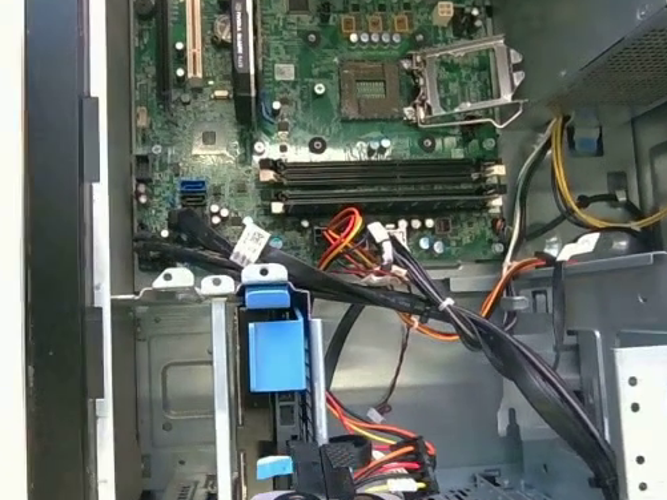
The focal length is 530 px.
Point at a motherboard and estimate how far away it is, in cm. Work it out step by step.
Position in the image: (288, 107)
Edges: (135, 103), (487, 103)
Apparent size = 487 − 135 = 352 px
Physical size ≈ 23.0 cm
Depth = focal length × physical size / apparent size = 530 × 23.0 / 352 = 34.6 cm
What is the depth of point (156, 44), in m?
0.34
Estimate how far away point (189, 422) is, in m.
0.34
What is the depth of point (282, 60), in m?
0.35
